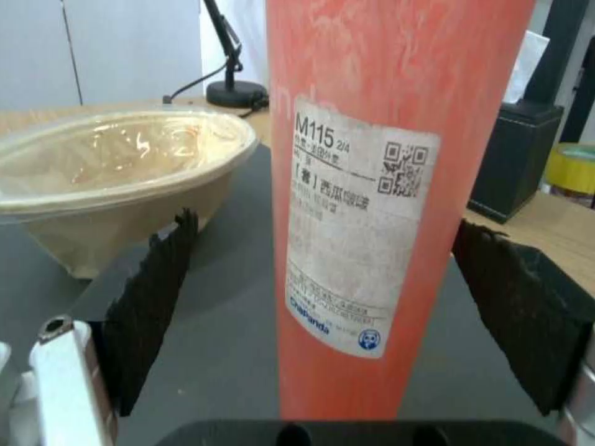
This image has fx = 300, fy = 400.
nearer of the point at <247, 17> and the point at <30, 282> - the point at <30, 282>
measured depth of the point at <167, 262> - 3.9 in
distance from the point at <235, 25> to the point at <282, 168> - 38.5 in
farther object (the point at <235, 25> | the point at <282, 168>) - the point at <235, 25>
